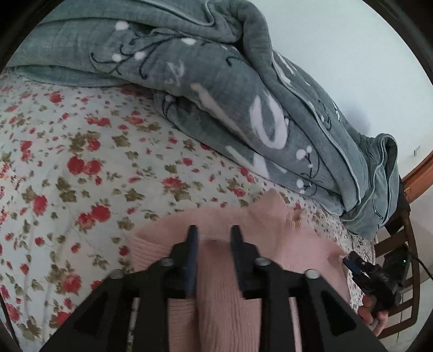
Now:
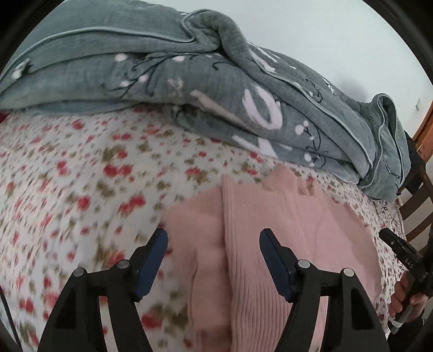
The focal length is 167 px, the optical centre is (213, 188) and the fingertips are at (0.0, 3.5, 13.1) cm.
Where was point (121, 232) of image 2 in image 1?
[78, 251]
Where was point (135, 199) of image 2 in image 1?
[99, 209]
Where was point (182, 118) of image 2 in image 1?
[173, 112]
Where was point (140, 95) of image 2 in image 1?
[131, 75]
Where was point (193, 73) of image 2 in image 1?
[201, 61]
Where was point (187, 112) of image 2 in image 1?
[181, 106]
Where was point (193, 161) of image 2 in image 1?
[175, 169]
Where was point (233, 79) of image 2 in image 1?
[246, 81]
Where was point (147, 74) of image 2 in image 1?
[146, 51]
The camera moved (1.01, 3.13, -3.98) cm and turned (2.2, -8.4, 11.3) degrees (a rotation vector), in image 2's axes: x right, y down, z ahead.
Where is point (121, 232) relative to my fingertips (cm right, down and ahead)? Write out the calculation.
In image 1: (78, 251)
Lens distortion: too large to triangulate
Depth ≈ 15.2 cm
Right of the camera ≈ -9.7 cm
Down from the camera ≈ 4.6 cm
From the fingertips = (right, down, depth) - fingertips = (-9.7, 4.6, 15.2) - (0.0, 3.5, 13.1) = (-9.7, 1.1, 2.1) cm
Between the fingers? no
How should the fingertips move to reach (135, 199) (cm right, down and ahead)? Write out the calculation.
In image 1: (99, 209)
Lens distortion: too large to triangulate
Depth ≈ 18.3 cm
Right of the camera ≈ -9.3 cm
Down from the camera ≈ 1.3 cm
From the fingertips = (right, down, depth) - fingertips = (-9.3, 1.3, 18.3) - (0.0, 3.5, 13.1) = (-9.3, -2.2, 5.2) cm
Between the fingers? no
